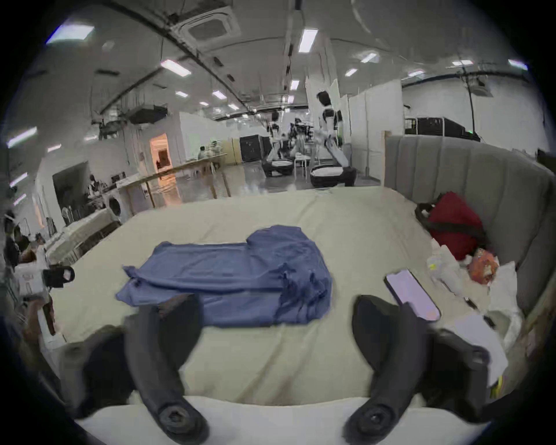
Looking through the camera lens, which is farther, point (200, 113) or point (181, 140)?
point (200, 113)

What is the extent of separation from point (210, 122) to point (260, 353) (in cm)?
900.8

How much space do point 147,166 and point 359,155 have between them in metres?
8.551

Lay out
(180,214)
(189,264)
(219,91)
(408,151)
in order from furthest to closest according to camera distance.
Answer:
(219,91) > (180,214) > (408,151) > (189,264)

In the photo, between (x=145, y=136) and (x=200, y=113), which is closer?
(x=145, y=136)

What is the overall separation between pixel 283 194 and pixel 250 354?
879 millimetres

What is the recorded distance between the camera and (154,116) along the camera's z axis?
182.16 inches

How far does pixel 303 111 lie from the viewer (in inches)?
266.19

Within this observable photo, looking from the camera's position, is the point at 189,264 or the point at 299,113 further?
the point at 299,113

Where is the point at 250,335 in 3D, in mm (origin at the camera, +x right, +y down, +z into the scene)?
(-51, 207, 252)

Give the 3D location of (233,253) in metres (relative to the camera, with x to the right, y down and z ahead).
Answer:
(-0.136, 0.095, 0.488)

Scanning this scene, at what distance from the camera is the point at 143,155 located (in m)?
5.555

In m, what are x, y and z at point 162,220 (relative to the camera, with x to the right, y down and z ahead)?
(-0.734, -0.017, 0.878)

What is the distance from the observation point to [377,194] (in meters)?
0.812

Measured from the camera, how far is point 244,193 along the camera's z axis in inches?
114.89

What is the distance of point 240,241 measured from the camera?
553 millimetres

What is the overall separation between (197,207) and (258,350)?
0.971 m

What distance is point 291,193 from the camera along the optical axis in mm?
1008

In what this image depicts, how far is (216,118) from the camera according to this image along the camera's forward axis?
6767mm

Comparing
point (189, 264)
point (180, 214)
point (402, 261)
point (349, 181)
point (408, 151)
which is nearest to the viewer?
point (402, 261)

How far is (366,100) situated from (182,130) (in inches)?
266.52

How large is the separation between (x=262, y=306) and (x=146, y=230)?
2.889 ft

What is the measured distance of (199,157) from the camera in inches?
231.57
